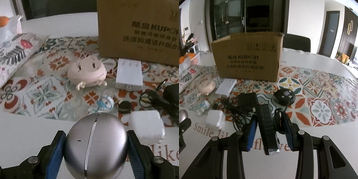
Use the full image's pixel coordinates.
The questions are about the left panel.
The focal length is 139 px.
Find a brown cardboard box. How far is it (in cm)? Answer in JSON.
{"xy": [150, 33], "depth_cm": 23.8}
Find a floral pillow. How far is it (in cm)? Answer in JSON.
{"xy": [6, 58], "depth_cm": 26.7}
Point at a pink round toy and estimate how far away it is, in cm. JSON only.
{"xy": [87, 73], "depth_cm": 22.7}
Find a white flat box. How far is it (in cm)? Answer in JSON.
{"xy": [129, 75], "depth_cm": 24.7}
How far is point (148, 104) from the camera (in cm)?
22.4
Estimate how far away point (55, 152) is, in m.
0.086
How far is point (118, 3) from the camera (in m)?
0.205
